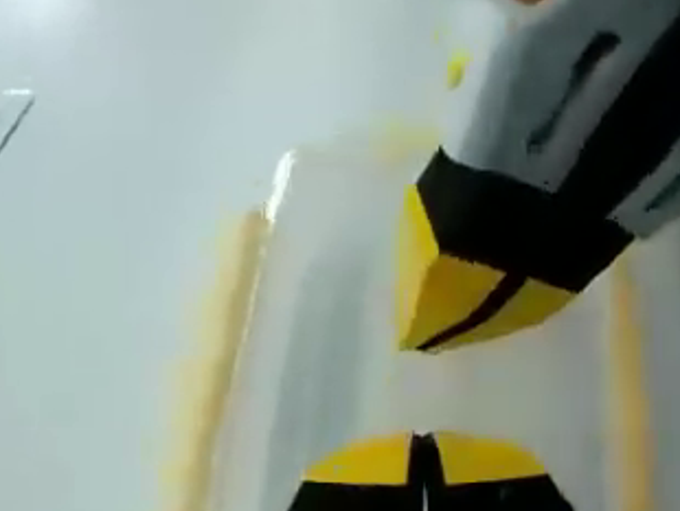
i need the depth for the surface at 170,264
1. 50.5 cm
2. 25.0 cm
2
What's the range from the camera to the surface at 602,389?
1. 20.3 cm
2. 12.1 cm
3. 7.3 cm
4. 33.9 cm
1
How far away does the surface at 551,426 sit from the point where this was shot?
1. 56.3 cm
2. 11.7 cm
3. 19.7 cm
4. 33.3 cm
3
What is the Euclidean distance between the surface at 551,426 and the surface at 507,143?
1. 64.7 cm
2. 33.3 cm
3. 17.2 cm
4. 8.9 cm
3
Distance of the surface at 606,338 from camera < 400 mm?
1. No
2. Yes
2
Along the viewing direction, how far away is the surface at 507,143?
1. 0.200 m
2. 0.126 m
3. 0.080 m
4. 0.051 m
3
